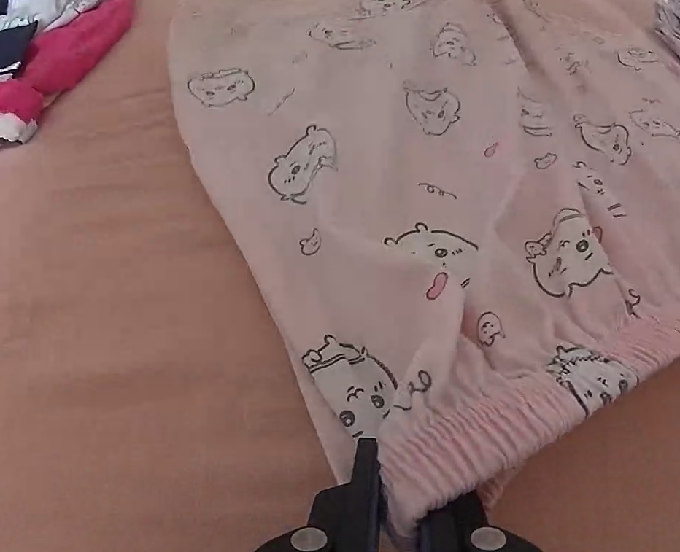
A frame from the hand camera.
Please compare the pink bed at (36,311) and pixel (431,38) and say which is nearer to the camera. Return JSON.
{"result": "pink bed at (36,311)"}
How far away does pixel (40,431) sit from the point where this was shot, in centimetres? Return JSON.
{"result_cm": 13.3}
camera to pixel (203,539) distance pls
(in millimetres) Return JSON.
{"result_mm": 116}
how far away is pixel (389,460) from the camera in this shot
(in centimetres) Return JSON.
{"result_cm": 9.8}
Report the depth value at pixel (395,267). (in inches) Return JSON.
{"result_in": 5.8}
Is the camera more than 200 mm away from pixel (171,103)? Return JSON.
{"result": true}
